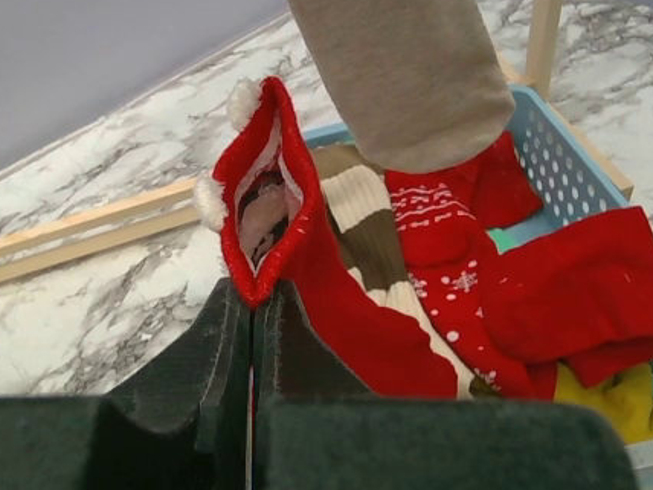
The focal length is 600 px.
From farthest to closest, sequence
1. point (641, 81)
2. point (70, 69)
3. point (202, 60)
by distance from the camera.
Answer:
point (202, 60) → point (70, 69) → point (641, 81)

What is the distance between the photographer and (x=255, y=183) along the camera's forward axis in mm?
152

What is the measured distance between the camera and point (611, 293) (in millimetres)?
346

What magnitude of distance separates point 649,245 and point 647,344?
0.182ft

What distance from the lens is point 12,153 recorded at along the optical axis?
2.108ft

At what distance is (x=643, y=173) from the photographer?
511 millimetres

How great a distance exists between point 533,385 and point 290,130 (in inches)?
10.47

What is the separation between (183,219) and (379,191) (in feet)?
0.613

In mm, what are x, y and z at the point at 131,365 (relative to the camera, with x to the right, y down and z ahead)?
(-147, 91, 448)

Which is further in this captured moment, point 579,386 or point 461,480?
point 579,386

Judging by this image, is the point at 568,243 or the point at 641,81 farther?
the point at 641,81

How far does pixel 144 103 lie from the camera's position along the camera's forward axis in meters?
0.689

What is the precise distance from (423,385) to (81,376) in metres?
0.292

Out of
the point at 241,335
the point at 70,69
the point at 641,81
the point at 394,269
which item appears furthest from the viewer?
the point at 70,69

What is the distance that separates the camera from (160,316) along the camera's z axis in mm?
474

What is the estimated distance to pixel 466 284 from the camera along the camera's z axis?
15.57 inches

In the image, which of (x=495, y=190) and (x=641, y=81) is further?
(x=641, y=81)

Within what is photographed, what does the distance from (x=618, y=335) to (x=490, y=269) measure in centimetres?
8.2

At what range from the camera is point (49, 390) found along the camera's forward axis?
0.442 metres

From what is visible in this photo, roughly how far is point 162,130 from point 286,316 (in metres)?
0.580

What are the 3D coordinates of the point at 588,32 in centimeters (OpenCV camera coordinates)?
(28.6, -23.2, 65.9)

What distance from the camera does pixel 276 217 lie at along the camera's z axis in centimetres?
16.1

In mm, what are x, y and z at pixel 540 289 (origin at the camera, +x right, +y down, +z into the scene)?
(126, 26, 361)
